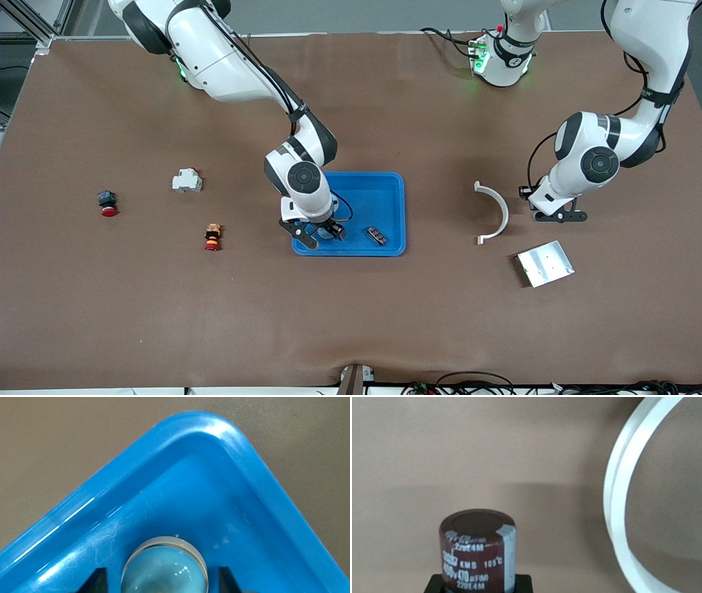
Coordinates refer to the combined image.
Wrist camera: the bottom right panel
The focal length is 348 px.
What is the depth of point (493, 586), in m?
0.130
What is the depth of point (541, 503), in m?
0.201
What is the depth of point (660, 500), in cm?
19.2
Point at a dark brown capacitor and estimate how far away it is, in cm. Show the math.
Position in the image: (477, 566)
Edges: (442, 575), (515, 575)
Apparent size = 515 - 442 = 73 px
Real size: about 2.8 cm
Distance from the camera = focal length * real size / apparent size = 348 * 2.8 / 73 = 13.3 cm
